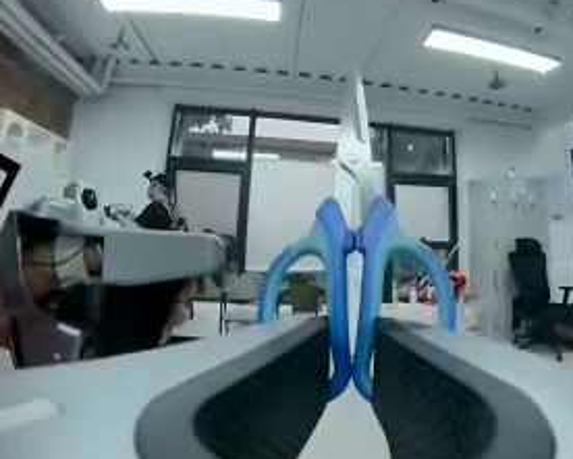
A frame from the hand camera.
What is the true 3D distance from the point at (x=90, y=84) to the point at (x=360, y=11)? [m] Tell me briefly. -> Estimated: 2.68 m.
For this image, determine the depth of the point at (x=360, y=11). [m] Tell me briefly. -> It's 1.89 m away.
Could you work out the distance between the point at (x=443, y=55) and the point at (x=241, y=202)? [m] Tell me briefly. -> roughly 2.57 m
Can you measure the point at (x=333, y=30) to the point at (x=457, y=217)? [m] Tell me briefly. -> Estimated: 2.60 m.
I need to know which is nearer the camera, the point at (x=333, y=30) or the point at (x=241, y=202). Tell me briefly. -> The point at (x=333, y=30) is nearer.
